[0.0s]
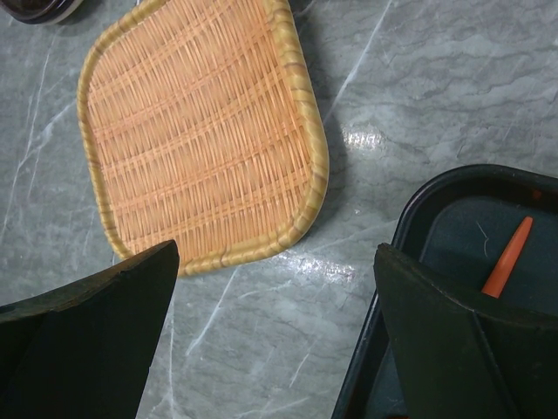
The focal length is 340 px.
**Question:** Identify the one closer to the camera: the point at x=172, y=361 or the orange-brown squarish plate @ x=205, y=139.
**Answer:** the orange-brown squarish plate @ x=205, y=139

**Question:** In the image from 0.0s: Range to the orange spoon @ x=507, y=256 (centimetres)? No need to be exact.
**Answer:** 17 centimeters

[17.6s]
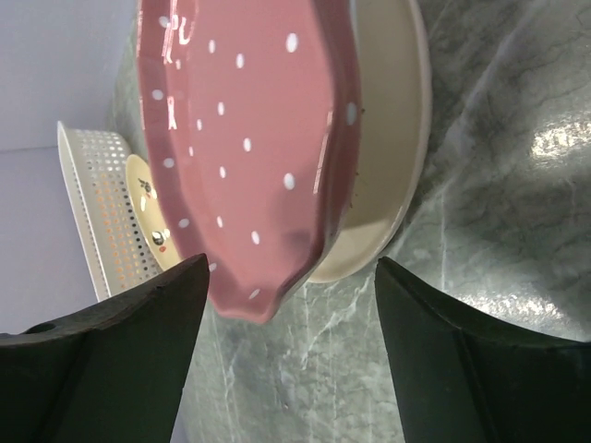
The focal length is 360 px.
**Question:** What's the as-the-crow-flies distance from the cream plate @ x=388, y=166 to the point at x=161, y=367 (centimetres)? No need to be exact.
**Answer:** 12 centimeters

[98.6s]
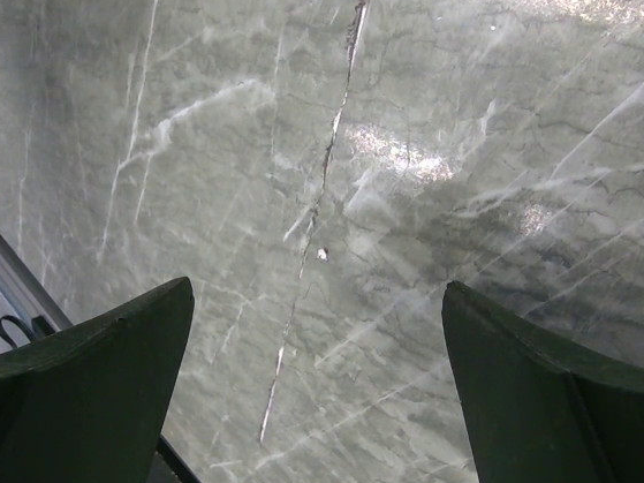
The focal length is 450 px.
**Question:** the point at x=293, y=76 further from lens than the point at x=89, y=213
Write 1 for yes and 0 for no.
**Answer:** 0

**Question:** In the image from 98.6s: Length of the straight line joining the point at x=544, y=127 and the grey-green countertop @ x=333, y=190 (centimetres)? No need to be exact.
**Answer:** 8 centimeters

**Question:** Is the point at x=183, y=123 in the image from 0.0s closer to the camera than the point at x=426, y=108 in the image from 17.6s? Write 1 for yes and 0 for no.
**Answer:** 0

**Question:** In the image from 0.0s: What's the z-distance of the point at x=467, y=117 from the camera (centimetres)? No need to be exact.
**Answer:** 18 centimeters

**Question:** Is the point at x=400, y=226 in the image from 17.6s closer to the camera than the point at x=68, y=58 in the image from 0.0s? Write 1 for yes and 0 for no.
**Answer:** 1

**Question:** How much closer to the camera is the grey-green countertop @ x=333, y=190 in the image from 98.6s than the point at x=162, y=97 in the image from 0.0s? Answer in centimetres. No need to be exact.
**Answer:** 8 centimeters

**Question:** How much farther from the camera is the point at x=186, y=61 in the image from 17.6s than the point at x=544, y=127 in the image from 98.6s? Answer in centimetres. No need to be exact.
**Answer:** 8 centimeters

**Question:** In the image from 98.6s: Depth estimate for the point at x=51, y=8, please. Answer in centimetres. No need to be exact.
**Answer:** 30 centimeters

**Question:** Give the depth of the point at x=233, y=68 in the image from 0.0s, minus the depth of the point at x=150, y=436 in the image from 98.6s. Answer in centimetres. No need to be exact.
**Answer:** 11 centimeters

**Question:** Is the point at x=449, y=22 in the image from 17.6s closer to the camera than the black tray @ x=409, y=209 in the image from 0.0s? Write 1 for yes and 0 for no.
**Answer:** 1

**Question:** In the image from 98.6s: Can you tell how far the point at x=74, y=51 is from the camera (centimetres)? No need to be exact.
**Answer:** 29 centimeters

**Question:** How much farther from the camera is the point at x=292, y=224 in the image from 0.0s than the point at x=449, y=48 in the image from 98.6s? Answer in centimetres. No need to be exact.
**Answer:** 7 centimeters

